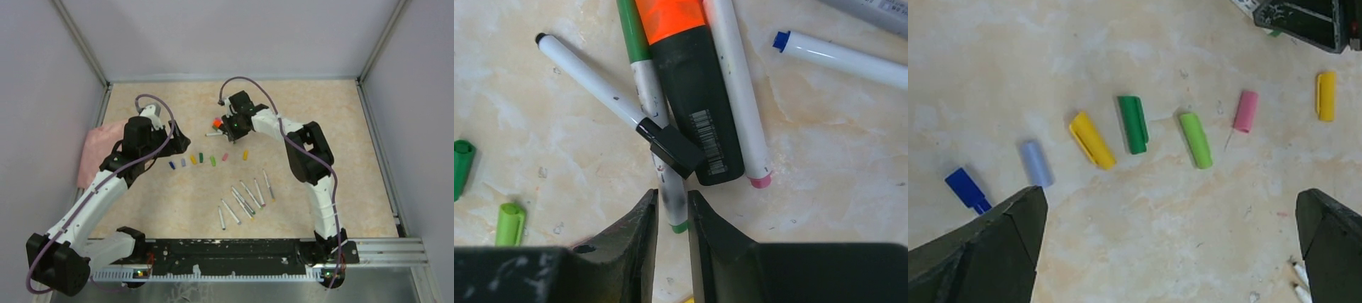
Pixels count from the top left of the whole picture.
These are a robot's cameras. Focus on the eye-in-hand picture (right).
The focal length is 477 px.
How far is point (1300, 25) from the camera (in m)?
0.341
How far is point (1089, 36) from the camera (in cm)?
32.9
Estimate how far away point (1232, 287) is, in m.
0.354
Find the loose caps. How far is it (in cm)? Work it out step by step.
Pixel: (1132, 123)
Edges: (1127, 94), (1140, 151)
Size in the image = sqrt((1140 - 1127)^2 + (151 - 94)^2) = 58 px
True size ≈ 4.0 cm
Distance from the camera = focal length * true size / size in the image = 477 * 4.0 / 58 = 32.9 cm
